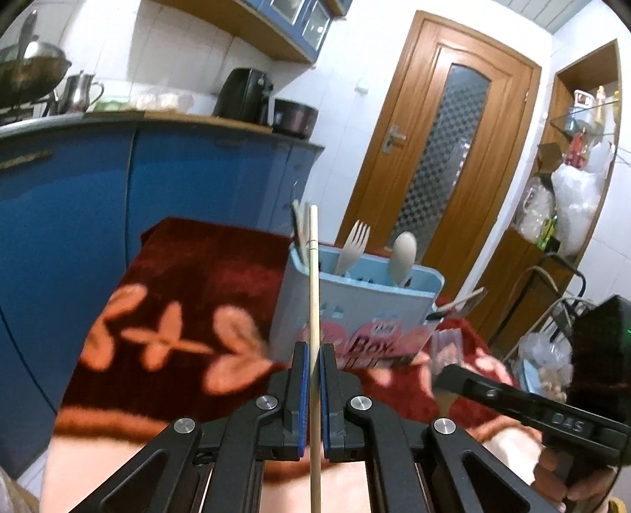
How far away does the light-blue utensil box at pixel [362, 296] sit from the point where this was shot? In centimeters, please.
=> It's 23.1 cm away.
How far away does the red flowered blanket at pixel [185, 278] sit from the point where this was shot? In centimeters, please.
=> It's 32.1 cm away.
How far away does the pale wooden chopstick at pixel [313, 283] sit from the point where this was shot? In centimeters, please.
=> It's 13.7 cm away.
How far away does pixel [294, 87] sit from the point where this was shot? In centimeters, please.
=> It's 147.2 cm away.
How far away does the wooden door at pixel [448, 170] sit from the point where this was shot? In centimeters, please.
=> It's 137.2 cm away.
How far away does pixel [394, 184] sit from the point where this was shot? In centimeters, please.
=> It's 149.9 cm away.
